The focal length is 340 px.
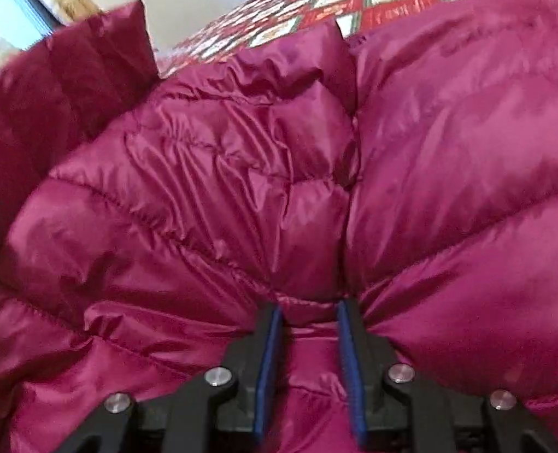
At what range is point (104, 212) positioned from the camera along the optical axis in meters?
0.117

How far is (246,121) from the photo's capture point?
14.1 centimetres

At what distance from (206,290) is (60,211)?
0.218 feet

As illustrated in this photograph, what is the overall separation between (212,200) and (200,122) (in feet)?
0.137

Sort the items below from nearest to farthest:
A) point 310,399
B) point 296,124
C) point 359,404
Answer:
point 359,404
point 310,399
point 296,124

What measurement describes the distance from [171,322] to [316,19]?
0.437 metres

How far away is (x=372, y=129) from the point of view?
138 millimetres

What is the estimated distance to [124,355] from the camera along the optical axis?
10.6 cm

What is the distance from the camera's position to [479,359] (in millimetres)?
79

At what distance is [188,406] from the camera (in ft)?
0.210

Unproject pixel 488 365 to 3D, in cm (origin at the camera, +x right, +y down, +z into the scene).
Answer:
(5.9, 4.0, 7.7)

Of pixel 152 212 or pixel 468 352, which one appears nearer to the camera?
pixel 468 352

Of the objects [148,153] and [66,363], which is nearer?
[66,363]

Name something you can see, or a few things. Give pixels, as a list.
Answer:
- jacket (506, 194)

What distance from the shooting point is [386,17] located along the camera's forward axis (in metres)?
0.297

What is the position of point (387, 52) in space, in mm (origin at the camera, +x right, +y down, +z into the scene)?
(55, -91, 151)

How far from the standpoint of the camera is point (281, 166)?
0.430ft

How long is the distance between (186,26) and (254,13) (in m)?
1.650
